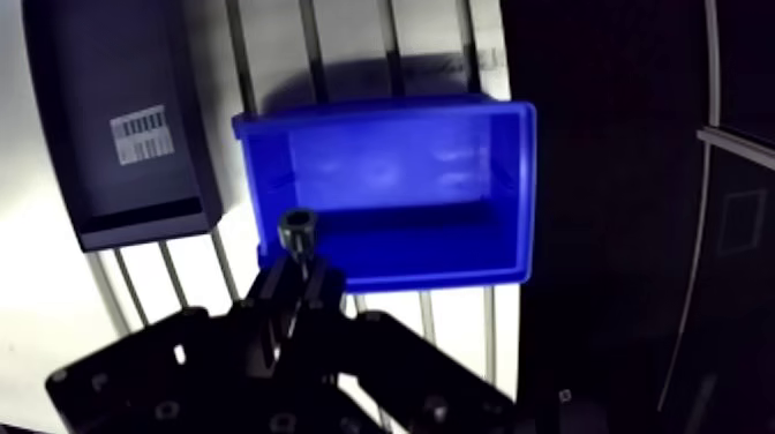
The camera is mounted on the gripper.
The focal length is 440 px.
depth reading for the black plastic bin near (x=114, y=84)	267 mm
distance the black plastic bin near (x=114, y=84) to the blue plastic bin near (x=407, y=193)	231 mm
